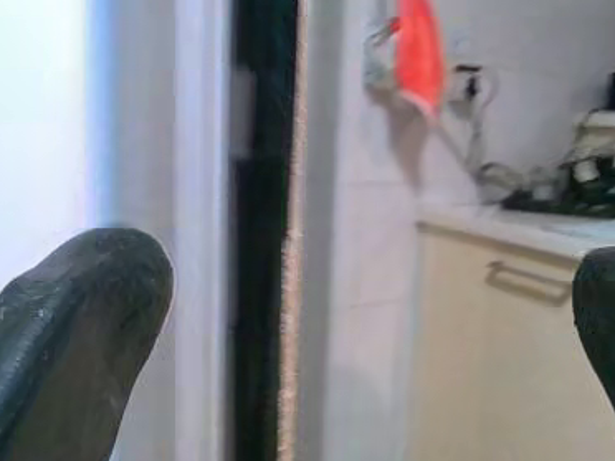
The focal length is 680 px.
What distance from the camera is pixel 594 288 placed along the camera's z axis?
95 mm

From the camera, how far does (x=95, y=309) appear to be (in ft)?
0.26

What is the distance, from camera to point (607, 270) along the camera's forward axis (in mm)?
93

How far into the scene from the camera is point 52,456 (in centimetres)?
6.8
